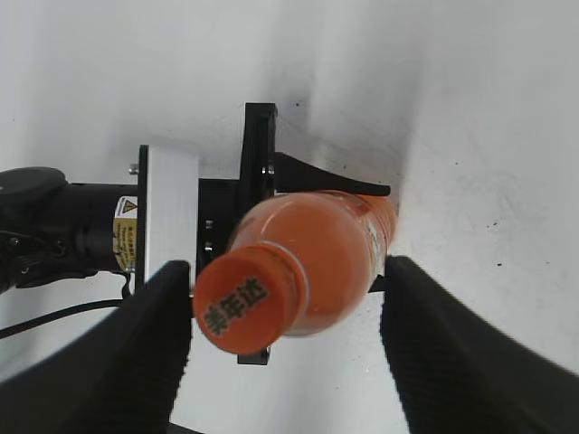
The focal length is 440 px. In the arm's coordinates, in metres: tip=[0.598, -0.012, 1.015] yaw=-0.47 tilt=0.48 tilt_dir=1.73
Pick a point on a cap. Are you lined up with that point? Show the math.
Cap: at (250, 291)
Spot straight below the gripper: (287, 293)
Gap right in the picture ~ -0.009 m
Gap up in the picture ~ 0.001 m
Picture right, in the arm's axes = (cos(yaw), sin(yaw)) = (cos(-0.47), sin(-0.47)) = (0.892, -0.453)
Picture up, in the arm's axes = (-sin(yaw), cos(yaw)) = (0.453, 0.892)
Move = gap right * picture right + gap up * picture up = -0.009 * (0.892, -0.453) + 0.001 * (0.453, 0.892) = (-0.008, 0.005) m
Target = tip + move = (0.598, -0.012) + (-0.008, 0.005) = (0.590, -0.007) m
Length of the move = sqrt((-0.008)**2 + 0.005**2) = 0.009 m
Lined up (within 0.02 m)? 0.009 < 0.02, so yes
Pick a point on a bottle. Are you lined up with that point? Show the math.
Bottle: at (304, 258)
Spot straight below the gripper: (287, 293)
Gap right in the picture ~ -0.002 m
Gap up in the picture ~ 0.006 m
Picture right, in the arm's axes = (cos(yaw), sin(yaw)) = (cos(-0.47), sin(-0.47)) = (0.892, -0.453)
Picture up, in the arm's axes = (-sin(yaw), cos(yaw)) = (0.453, 0.892)
Move = gap right * picture right + gap up * picture up = -0.002 * (0.892, -0.453) + 0.006 * (0.453, 0.892) = (0.001, 0.006) m
Target = tip + move = (0.598, -0.012) + (0.001, 0.006) = (0.599, -0.006) m
Length of the move = sqrt(0.001**2 + 0.006**2) = 0.006 m
Lined up (within 0.02 m)? 0.006 < 0.02, so yes
